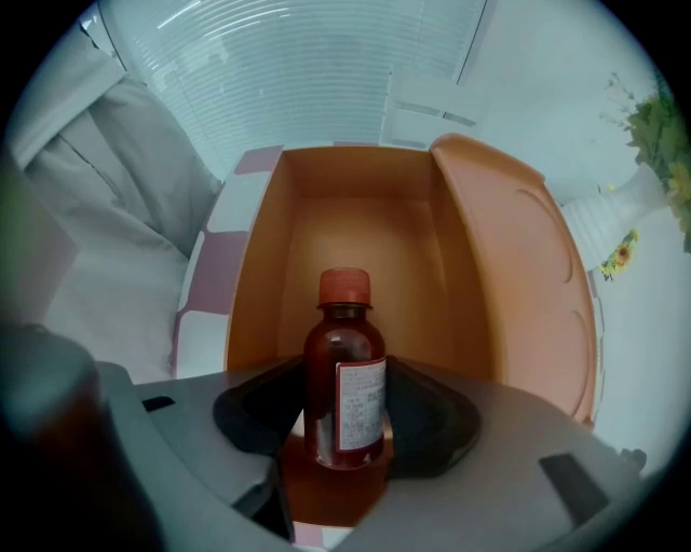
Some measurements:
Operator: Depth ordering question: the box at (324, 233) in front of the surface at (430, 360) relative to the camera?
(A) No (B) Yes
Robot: A
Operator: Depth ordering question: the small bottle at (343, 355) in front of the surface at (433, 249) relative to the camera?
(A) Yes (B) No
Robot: A
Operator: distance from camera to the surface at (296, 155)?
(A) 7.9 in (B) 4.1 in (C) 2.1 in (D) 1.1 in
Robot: B
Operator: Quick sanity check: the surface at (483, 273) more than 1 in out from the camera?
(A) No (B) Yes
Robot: B
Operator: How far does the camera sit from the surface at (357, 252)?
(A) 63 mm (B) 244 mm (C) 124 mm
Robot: C
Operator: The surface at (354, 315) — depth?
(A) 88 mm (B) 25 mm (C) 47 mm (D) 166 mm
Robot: A
